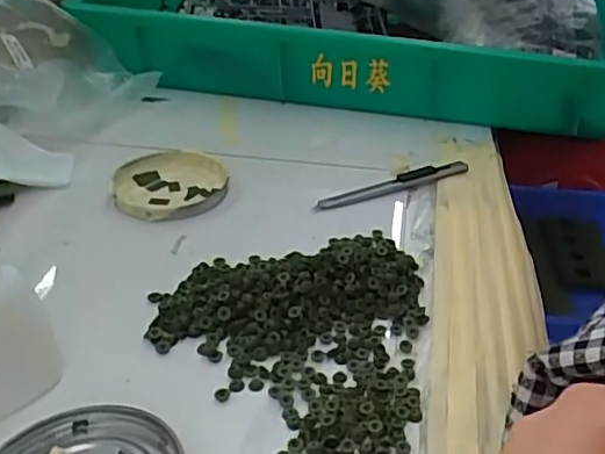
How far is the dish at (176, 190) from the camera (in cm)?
47.0
